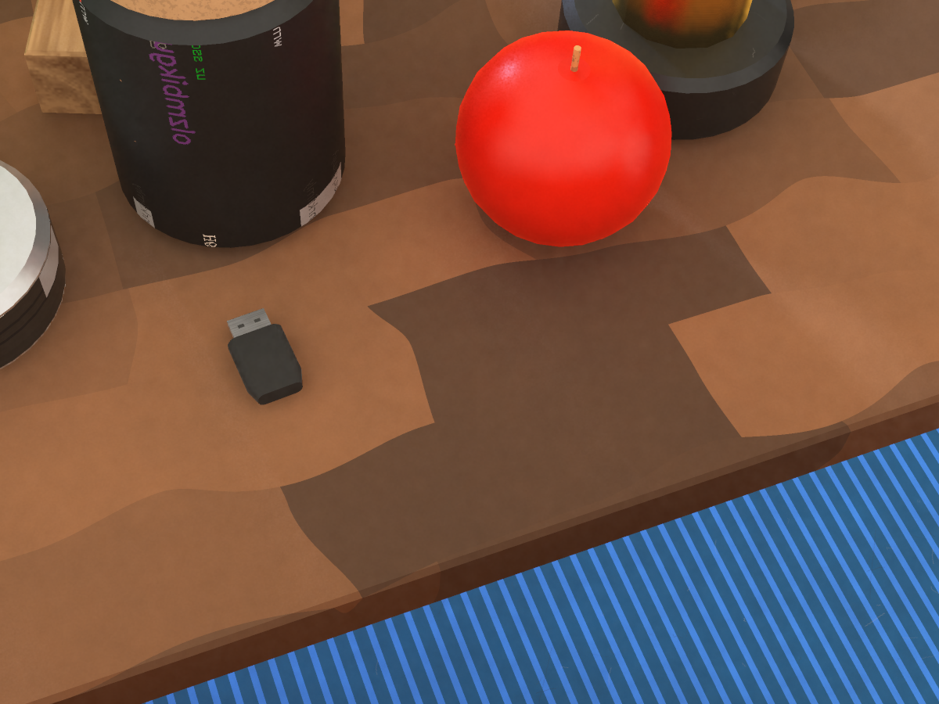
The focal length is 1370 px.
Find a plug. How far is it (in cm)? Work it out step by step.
Location: (264, 357)
Edge pixels: (237, 367), (289, 344)
Span in the image = sqrt((289 - 237)^2 + (367 - 344)^2) = 57 px
Physical span: about 2.0 cm
Distance from the camera = focal length * physical span / span in the image = 1370 * 2.0 / 57 = 48.1 cm
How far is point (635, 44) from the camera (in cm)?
53.6
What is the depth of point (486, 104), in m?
0.48
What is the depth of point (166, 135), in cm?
46.0
